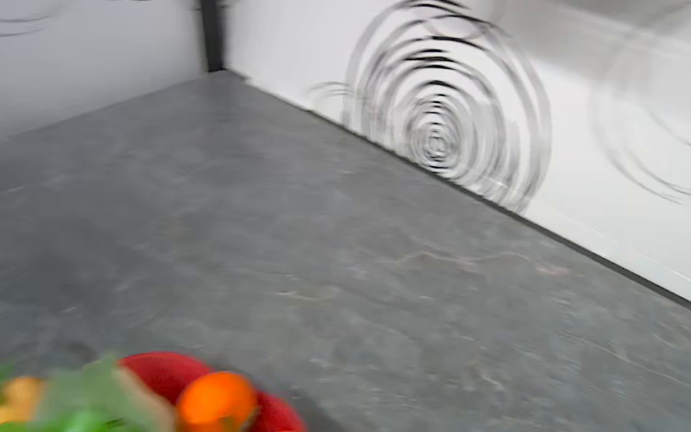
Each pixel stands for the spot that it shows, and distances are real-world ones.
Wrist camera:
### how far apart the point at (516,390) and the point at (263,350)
approximately 0.218 m

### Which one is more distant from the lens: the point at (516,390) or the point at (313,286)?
the point at (313,286)

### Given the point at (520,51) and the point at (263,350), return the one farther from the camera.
the point at (520,51)

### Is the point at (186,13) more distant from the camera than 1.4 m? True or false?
false

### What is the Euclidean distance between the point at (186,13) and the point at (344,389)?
approximately 0.662 m

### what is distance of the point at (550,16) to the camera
approximately 0.512 m

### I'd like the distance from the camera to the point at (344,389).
approximately 0.386 m

